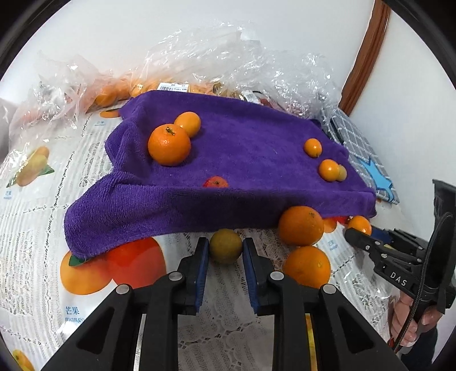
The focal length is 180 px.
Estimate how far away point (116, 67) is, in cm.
24.4
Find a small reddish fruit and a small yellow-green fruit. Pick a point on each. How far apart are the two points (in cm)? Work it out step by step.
Small reddish fruit: pixel (215, 182), depth ≈ 14.6 cm
Small yellow-green fruit: pixel (226, 245), depth ≈ 11.3 cm
Offset in the image plane ≈ 4.5 cm
Depth offset = 14.6 − 11.3 = 3.3 cm
Total distance = √(offset in the image plane² + depth offset²) = √(4.5² + 3.3²) = 5.6 cm
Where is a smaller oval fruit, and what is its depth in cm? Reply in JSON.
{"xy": [188, 123], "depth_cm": 18.9}
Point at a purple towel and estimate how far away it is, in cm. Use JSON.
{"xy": [243, 142], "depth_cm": 23.5}
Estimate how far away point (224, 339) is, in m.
0.09
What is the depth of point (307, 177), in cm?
22.9
